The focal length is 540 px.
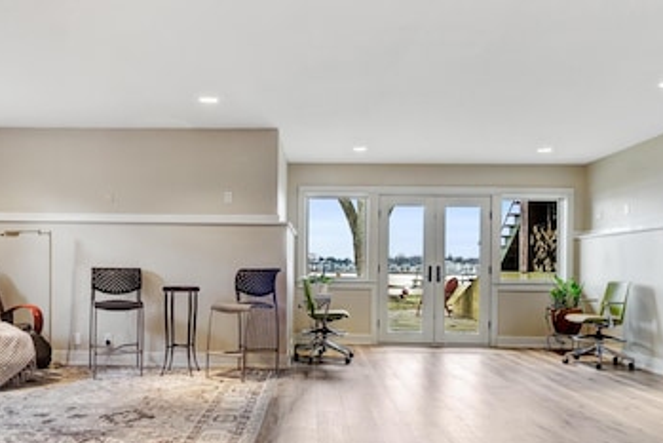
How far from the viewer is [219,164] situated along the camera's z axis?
554 centimetres

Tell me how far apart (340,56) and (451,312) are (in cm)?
461

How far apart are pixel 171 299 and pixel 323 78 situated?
2.63 meters

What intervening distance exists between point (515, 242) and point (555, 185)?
0.89 metres

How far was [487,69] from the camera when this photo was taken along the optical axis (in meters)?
4.04

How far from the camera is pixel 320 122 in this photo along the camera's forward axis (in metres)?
5.39

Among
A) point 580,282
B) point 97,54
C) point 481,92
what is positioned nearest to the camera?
point 97,54

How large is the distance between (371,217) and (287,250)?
2063 mm

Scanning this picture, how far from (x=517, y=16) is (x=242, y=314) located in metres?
3.40

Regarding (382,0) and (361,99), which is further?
(361,99)

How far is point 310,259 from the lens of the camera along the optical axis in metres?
7.42

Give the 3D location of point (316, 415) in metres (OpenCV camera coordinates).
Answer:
(-0.11, 1.29, 3.47)

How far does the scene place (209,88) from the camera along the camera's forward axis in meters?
4.36

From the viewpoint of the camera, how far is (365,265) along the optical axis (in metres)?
7.38

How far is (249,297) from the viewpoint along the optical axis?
5.45m

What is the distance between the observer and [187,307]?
5.34 metres

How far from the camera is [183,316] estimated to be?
210 inches

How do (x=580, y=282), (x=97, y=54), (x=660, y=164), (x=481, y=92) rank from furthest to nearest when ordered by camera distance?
(x=580, y=282) > (x=660, y=164) > (x=481, y=92) > (x=97, y=54)

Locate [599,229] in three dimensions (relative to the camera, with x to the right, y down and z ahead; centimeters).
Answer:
(336, 14, 718)

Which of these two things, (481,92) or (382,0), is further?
(481,92)

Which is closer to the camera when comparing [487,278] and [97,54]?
[97,54]

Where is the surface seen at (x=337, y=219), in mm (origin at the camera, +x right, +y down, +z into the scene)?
(54, 4, 7471)

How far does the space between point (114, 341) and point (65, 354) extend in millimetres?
524
